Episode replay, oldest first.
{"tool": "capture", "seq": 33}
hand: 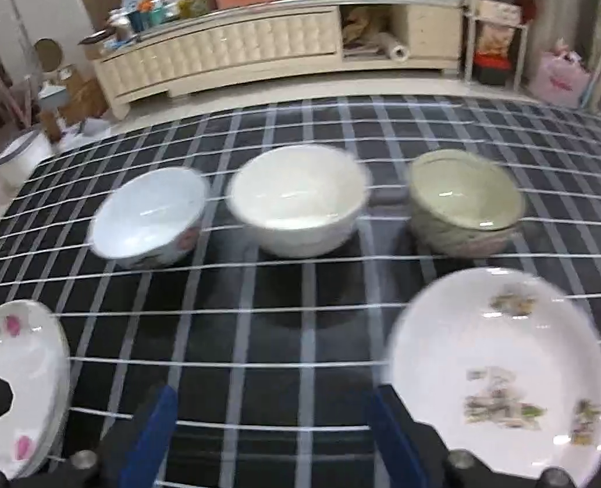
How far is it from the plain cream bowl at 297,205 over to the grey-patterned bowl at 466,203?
around 162 mm
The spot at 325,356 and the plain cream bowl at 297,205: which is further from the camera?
the plain cream bowl at 297,205
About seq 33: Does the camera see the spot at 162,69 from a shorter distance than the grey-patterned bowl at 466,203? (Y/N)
N
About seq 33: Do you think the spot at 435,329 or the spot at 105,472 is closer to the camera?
the spot at 105,472
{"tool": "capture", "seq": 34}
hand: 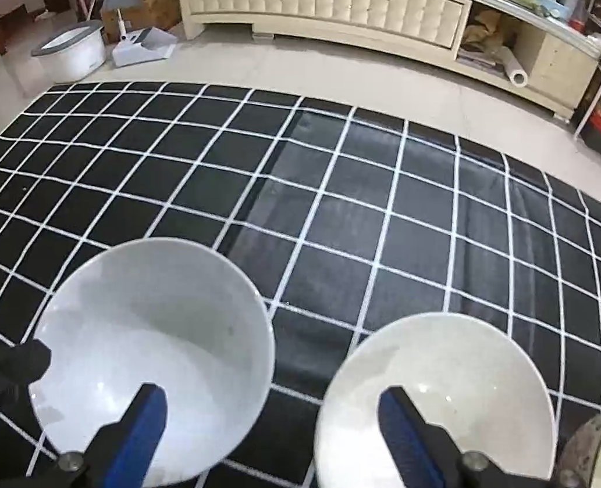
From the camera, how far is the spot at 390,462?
around 152 mm
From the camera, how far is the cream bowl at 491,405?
around 146 mm
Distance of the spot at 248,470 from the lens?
around 151 mm
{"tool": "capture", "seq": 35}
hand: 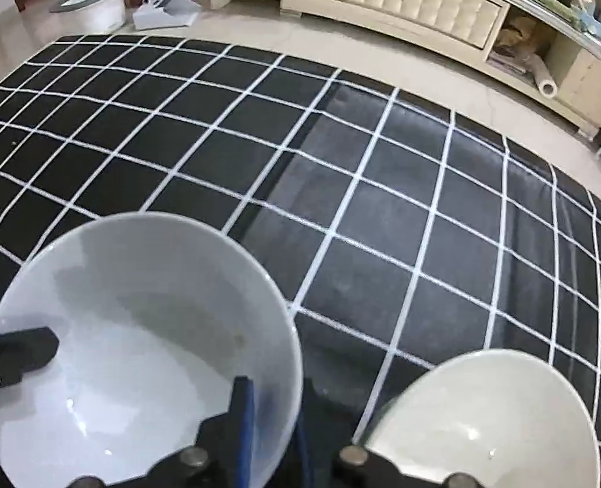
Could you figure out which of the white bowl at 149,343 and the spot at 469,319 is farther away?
the spot at 469,319
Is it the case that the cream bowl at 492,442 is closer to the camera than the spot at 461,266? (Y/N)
Y
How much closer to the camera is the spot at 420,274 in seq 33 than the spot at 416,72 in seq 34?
969 mm
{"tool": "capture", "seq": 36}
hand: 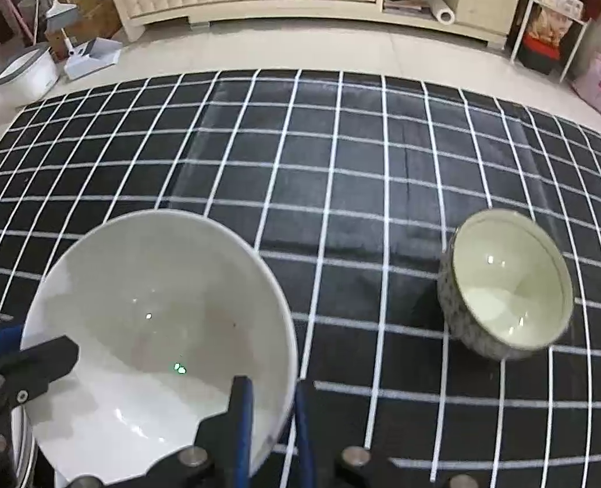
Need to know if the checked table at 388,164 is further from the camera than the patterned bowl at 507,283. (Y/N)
Y
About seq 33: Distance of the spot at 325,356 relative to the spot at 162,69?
around 1647 mm
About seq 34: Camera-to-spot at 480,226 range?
around 250 mm
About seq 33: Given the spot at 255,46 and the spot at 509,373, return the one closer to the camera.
the spot at 509,373
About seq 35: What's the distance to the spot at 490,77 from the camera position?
around 1216 mm
